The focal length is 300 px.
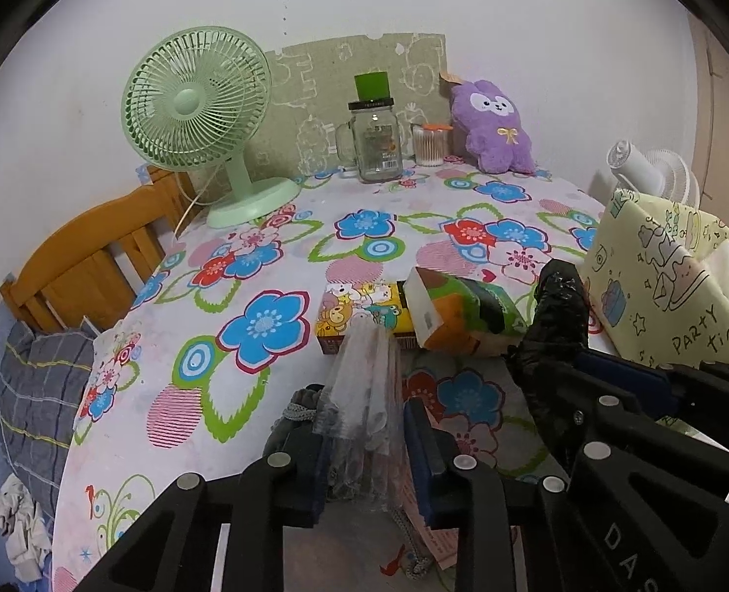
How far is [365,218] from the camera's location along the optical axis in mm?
359

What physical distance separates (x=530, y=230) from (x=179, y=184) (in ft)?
1.992

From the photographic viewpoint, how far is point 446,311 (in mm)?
154

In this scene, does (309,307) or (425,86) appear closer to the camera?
(309,307)

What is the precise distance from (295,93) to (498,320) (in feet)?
1.797

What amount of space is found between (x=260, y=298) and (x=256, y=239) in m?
0.134

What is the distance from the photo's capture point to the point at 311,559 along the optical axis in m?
0.101

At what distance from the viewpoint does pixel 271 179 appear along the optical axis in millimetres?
525

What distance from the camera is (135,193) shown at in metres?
0.478

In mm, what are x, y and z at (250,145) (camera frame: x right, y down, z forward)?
(-224, -304, 519)

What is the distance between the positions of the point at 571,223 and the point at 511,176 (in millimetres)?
184

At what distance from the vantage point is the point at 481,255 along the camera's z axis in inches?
10.68

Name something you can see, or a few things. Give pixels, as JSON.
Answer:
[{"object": "limp clear plastic bag", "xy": [365, 375]}]

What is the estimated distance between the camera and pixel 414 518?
109mm

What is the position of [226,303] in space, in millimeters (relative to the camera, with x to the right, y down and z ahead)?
(-133, 5, 271)

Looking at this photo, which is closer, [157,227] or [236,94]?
[236,94]

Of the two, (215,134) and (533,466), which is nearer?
(533,466)

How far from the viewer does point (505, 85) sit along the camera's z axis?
1.585 ft
